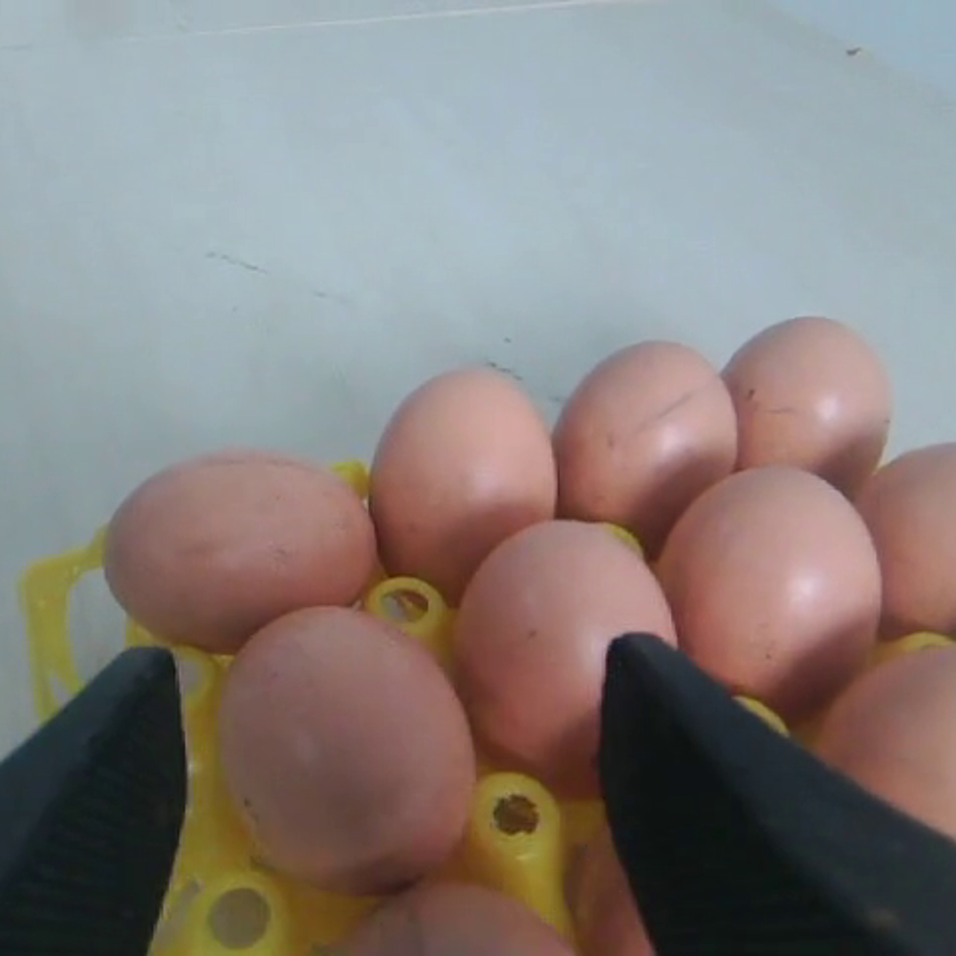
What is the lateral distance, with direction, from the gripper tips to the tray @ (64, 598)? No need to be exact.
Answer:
left 7 cm
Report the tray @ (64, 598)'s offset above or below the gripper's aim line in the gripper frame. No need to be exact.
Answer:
down 4 cm
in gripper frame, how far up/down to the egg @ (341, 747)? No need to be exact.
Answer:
down 3 cm
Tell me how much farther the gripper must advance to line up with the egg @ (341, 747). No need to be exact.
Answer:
approximately 3 cm
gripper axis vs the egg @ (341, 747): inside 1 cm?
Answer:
no
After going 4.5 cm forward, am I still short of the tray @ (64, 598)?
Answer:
yes
